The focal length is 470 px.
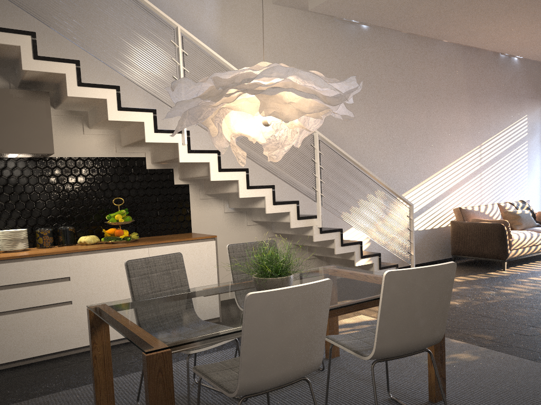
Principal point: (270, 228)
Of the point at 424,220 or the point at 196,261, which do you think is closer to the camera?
the point at 196,261

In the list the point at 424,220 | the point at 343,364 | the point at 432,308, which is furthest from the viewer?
the point at 424,220

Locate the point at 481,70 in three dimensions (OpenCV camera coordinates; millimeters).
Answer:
(3614, -2707, 8010)

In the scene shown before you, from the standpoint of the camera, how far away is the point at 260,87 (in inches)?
92.4

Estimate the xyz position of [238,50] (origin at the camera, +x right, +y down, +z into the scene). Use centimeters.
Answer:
(-37, -205, 539)

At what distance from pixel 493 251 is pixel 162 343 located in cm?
613

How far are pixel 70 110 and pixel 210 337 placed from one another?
132 inches

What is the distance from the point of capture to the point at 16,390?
10.7 feet

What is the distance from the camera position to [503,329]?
13.4ft

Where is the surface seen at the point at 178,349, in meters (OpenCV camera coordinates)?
(-0.38, 0.50, 1.91)

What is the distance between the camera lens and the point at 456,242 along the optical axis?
7274mm

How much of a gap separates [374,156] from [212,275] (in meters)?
3.26

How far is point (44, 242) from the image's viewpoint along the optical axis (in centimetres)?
416

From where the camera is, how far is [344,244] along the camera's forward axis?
5205mm

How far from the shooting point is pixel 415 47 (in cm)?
706

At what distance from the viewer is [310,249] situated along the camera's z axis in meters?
6.07

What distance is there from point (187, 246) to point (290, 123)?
2260 millimetres

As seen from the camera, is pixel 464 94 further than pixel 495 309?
Yes

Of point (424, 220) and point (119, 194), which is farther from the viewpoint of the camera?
point (424, 220)

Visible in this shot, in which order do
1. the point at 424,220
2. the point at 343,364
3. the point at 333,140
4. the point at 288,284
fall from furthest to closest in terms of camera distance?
the point at 424,220 > the point at 333,140 > the point at 343,364 > the point at 288,284

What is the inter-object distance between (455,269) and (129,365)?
257cm

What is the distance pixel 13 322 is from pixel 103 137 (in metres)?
1.92

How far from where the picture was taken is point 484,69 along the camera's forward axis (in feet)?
26.4
